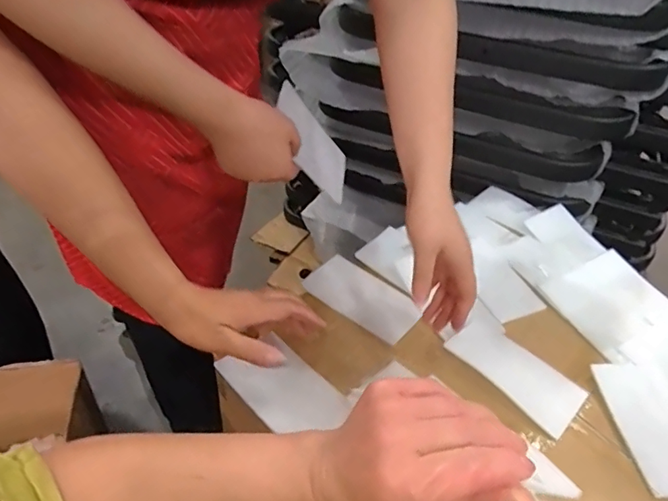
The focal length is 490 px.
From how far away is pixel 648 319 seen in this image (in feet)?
2.047

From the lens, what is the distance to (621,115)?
806 mm

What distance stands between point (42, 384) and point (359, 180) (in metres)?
0.694

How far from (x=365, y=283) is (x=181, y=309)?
0.852ft

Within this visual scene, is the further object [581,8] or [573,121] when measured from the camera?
[573,121]

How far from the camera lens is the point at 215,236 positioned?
74.9cm

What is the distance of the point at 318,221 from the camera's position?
114.9 centimetres

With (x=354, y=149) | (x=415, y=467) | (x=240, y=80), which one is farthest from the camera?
(x=354, y=149)

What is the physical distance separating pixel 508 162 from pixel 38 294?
4.469 ft

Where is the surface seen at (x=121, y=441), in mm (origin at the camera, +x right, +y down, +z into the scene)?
(-132, 119, 312)

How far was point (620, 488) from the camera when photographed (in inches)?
18.01

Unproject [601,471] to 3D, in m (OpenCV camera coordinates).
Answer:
(0.258, 0.212, 0.468)

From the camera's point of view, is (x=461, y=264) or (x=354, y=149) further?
(x=354, y=149)

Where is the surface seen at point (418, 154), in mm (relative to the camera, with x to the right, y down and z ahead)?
(82, -94, 480)

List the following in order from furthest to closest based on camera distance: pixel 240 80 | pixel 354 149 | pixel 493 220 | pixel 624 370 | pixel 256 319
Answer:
pixel 354 149
pixel 493 220
pixel 240 80
pixel 624 370
pixel 256 319

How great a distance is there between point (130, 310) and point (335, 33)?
607mm

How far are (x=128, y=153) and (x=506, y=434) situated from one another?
510 mm

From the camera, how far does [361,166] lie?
3.387ft

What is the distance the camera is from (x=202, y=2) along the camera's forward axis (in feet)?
1.643

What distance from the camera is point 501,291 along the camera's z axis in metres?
0.649

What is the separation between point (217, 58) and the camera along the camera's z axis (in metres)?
0.580

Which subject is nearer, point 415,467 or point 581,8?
point 415,467

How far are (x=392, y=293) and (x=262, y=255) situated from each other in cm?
82.8
